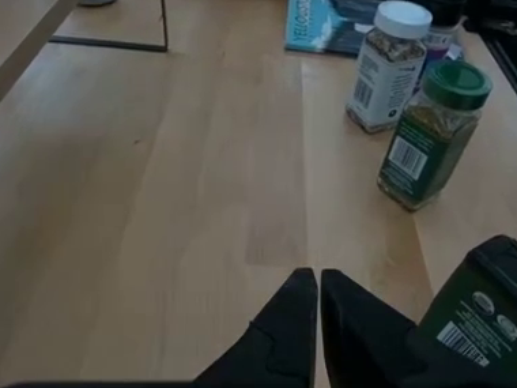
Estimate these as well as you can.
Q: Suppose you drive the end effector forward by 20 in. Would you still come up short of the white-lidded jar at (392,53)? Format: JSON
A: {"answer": false}
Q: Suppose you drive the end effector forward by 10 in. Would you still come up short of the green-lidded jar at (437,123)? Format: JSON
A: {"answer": false}
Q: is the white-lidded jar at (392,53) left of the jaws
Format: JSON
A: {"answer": false}
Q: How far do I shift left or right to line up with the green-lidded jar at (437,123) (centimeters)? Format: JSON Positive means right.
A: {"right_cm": 9.6}
